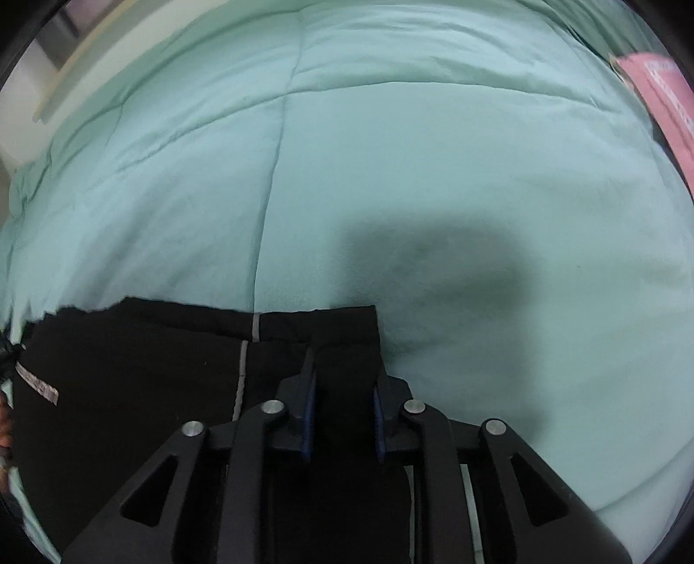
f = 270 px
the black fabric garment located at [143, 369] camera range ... 13.5 centimeters
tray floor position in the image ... not in view
